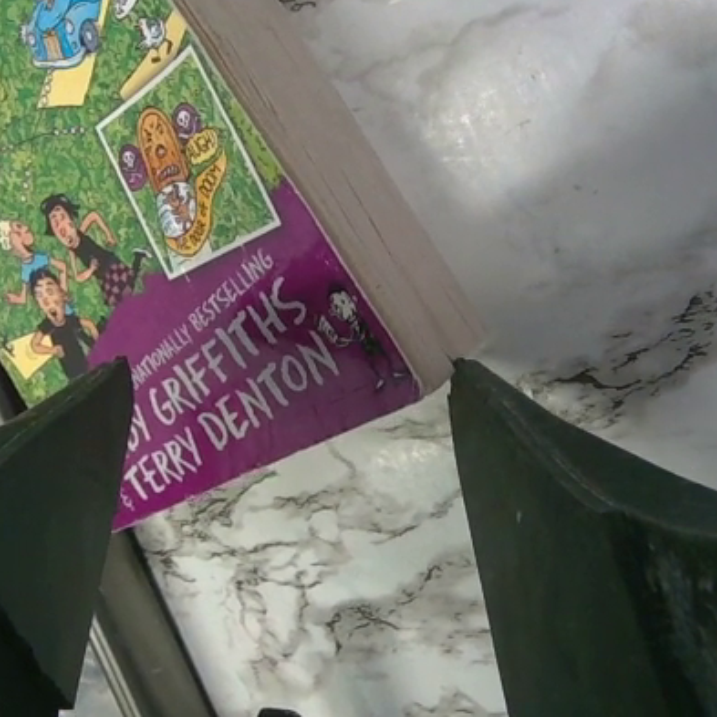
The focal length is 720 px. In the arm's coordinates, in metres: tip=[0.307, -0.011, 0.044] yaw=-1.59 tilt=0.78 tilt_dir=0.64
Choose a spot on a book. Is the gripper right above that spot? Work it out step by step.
Book: at (73, 132)
Going straight down, the gripper lands at: (295, 373)
Error right in the image ~ -0.058 m
Error up in the image ~ 0.050 m
Image right, in the arm's axes = (cos(yaw), sin(yaw)) = (cos(-1.59), sin(-1.59)) = (-0.019, -1.000)
Image up, in the arm's axes = (-sin(yaw), cos(yaw)) = (1.000, -0.019)
Move = error right * image right + error up * image up = -0.058 * (-0.019, -1.000) + 0.050 * (1.000, -0.019) = (0.051, 0.057) m
Target = tip + move = (0.307, -0.011) + (0.051, 0.057) = (0.358, 0.046) m
Length of the move = sqrt(0.051**2 + 0.057**2) = 0.076 m
Lined up (within 0.02 m)? 0.076 >= 0.02, so no
